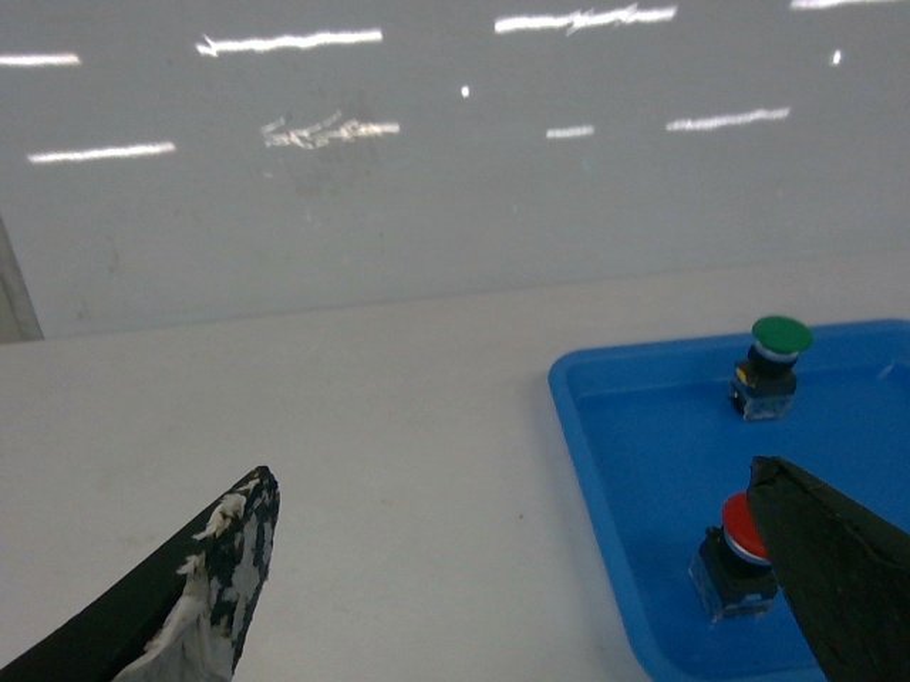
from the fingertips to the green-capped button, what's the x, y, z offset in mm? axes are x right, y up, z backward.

(209, 39, -295)

